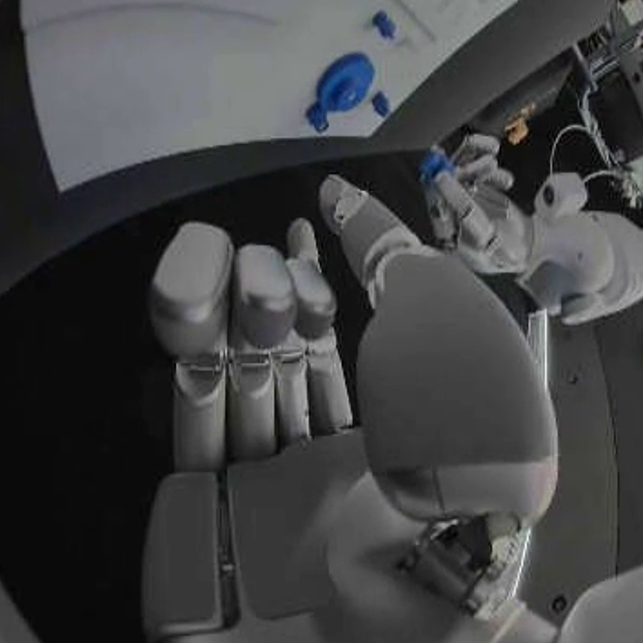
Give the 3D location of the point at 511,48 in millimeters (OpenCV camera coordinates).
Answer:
(305, -358, 217)

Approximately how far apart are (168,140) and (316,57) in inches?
5.10

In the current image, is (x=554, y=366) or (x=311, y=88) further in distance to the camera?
(x=554, y=366)

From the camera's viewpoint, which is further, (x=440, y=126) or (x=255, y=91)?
(x=440, y=126)

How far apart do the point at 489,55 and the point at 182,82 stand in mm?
426

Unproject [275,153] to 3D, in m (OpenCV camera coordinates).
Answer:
(-0.059, -0.158, 0.262)

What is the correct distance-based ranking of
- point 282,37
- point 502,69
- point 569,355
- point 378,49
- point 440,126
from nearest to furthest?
point 282,37, point 378,49, point 502,69, point 440,126, point 569,355

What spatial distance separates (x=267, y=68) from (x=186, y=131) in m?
0.074

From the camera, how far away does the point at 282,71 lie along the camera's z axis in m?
0.150

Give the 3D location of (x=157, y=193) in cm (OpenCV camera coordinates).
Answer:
(-16.3, -9.4, 19.8)

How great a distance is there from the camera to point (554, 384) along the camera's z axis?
4.944ft

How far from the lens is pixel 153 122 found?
12.5 centimetres

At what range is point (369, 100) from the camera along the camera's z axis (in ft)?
0.805

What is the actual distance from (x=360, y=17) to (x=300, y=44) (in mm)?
51

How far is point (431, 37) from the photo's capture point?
16.4cm

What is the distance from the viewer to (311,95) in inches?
7.62

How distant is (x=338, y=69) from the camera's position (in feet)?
0.533

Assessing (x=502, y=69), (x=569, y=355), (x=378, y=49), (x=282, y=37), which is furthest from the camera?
(x=569, y=355)

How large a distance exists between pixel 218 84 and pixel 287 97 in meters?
0.071

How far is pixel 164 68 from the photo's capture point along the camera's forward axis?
96 mm

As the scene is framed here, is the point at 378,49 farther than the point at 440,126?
No

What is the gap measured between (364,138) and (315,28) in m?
0.252

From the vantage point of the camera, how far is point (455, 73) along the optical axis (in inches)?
10.11
